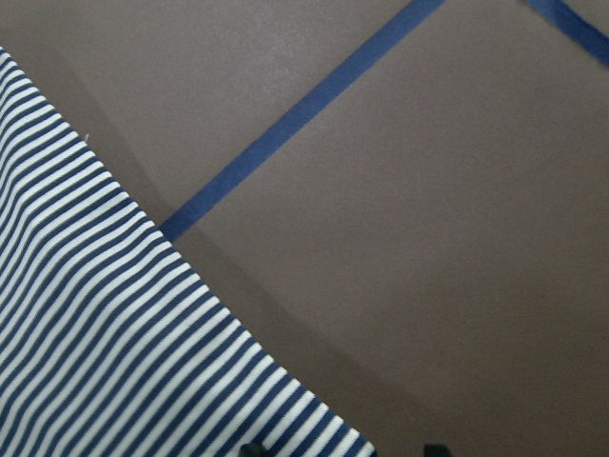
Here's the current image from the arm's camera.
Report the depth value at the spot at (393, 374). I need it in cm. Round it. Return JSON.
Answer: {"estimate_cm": 16}
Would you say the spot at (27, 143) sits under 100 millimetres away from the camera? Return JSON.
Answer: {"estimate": false}
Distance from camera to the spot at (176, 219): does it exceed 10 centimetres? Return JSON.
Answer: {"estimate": true}
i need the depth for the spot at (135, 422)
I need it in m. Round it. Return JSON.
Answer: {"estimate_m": 0.16}
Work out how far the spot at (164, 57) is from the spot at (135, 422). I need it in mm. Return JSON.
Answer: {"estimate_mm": 158}
